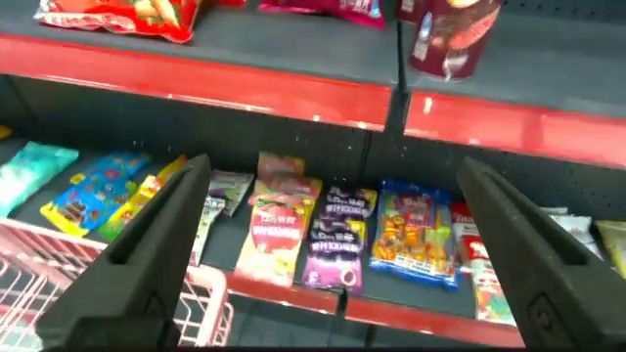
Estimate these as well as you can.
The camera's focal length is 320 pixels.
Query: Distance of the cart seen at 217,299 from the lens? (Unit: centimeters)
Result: Around 34.4 cm.
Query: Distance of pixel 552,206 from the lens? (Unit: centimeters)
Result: Around 72.5 cm.
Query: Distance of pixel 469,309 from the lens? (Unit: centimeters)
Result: Around 57.2 cm.
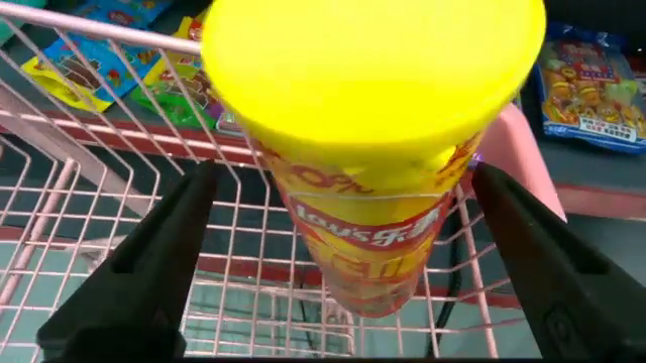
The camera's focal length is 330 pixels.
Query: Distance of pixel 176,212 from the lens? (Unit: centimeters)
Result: Around 10.0 cm.
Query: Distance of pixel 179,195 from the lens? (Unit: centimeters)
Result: Around 10.8 cm.
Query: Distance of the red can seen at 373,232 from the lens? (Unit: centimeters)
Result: Around 9.4 cm.
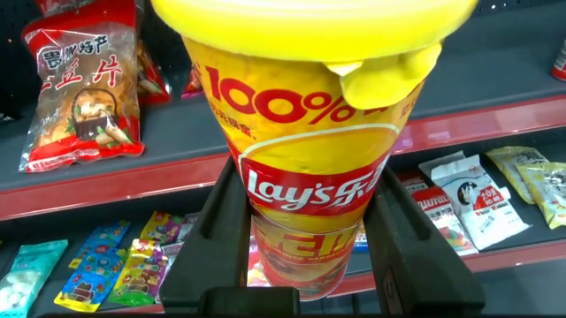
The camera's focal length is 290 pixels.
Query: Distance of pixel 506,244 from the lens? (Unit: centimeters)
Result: Around 65.2 cm.
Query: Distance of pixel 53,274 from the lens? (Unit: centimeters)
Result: Around 77.6 cm.
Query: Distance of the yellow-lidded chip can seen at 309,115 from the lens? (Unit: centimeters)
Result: Around 5.5 cm.
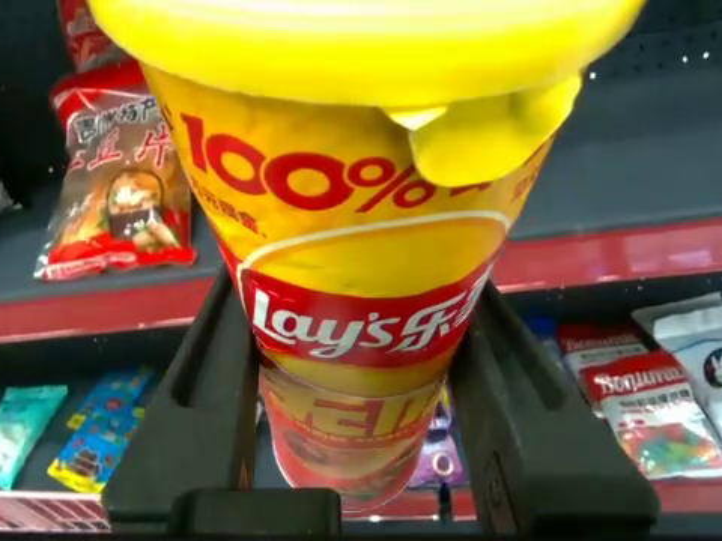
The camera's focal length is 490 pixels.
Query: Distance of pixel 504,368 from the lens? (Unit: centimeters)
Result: Around 8.7 cm.
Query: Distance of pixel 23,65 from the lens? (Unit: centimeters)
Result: Around 62.4 cm.
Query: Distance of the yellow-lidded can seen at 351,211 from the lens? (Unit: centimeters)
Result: Around 5.7 cm.
